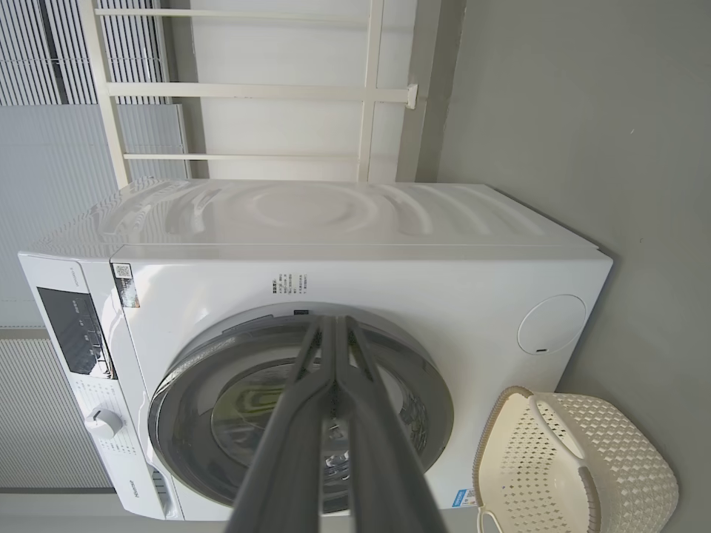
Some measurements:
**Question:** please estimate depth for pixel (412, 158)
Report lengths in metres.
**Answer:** 1.133 m

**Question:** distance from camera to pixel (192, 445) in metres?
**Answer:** 0.542 m

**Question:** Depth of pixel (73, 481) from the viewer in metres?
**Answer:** 1.737 m

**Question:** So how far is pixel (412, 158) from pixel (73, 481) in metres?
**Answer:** 2.274 m

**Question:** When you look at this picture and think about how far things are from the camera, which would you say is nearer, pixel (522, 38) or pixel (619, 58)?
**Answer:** pixel (619, 58)

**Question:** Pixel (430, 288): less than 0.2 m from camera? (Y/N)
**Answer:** N

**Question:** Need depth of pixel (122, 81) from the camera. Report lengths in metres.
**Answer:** 0.964 m

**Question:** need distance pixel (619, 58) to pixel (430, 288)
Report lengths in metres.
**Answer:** 0.419 m

